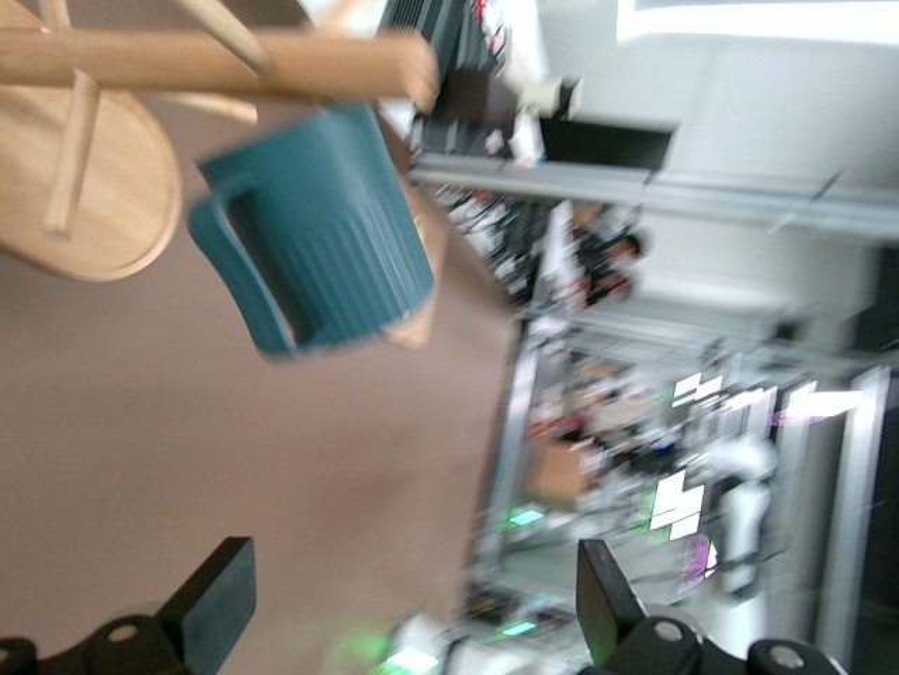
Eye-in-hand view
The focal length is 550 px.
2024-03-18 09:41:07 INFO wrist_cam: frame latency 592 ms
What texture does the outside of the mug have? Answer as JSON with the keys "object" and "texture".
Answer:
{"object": "mug", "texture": "ribbed"}
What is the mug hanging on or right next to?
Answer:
A wooden rack with pegs
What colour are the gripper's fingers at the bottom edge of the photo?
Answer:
Black or dark grey
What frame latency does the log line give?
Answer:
The log line gives a frame latency of 592 ms.
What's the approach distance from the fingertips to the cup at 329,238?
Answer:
Roughly 6 centimeters ahead of the tips.
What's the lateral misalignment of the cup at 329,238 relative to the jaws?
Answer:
Estimate: 4 centimeters to the left.
